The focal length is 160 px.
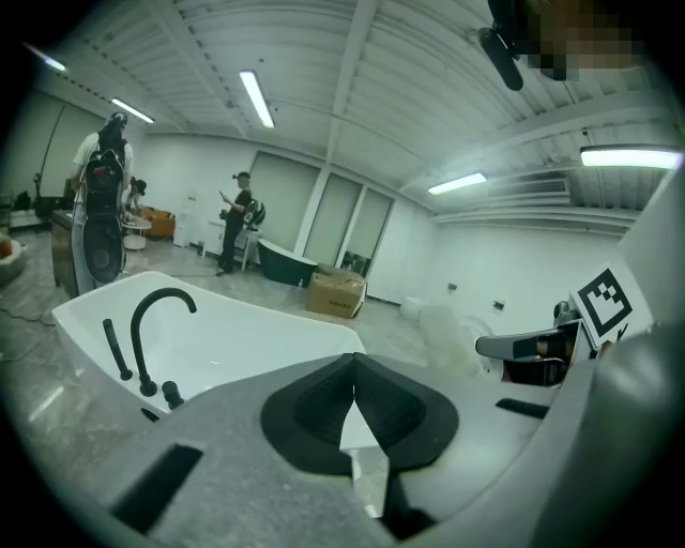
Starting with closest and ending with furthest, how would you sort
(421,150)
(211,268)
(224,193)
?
1. (421,150)
2. (211,268)
3. (224,193)

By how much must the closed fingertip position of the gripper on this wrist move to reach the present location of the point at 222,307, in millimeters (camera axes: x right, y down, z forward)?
(-728, 139, 679)

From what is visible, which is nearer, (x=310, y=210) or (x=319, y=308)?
(x=319, y=308)

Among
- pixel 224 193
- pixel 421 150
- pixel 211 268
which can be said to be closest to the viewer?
pixel 421 150

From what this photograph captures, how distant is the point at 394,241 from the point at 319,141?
8.945 feet

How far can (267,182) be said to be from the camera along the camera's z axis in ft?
10.17

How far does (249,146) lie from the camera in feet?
9.00

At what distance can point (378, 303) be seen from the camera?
375.4cm

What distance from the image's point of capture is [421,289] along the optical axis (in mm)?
3943

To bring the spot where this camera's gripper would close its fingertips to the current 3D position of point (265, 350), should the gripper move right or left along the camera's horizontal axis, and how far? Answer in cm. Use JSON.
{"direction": "left", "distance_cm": 49.5}

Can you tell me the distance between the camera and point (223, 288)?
1.91m

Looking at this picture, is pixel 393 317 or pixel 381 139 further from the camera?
pixel 393 317

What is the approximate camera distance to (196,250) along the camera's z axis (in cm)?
273.3

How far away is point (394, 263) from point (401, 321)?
1459 mm

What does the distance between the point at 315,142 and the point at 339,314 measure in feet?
10.92

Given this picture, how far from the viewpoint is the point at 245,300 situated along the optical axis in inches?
74.12

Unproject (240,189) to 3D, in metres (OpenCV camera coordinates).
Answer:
(-2.325, -1.842, 2.922)

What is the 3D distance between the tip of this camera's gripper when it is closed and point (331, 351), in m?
0.98

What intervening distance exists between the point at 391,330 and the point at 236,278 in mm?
2664

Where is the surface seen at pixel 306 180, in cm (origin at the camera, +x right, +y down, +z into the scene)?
(-89.8, -209.1, 324.7)

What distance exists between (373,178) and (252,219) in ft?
8.48

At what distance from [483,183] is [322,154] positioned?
3.07 m

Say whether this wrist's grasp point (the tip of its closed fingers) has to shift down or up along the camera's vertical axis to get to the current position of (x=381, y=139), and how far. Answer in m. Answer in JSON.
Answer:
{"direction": "up", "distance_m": 2.200}

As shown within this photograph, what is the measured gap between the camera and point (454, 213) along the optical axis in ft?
9.97

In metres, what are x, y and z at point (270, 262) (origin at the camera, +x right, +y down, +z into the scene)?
(-1.391, -0.211, 2.767)

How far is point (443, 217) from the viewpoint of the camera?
10.946 feet
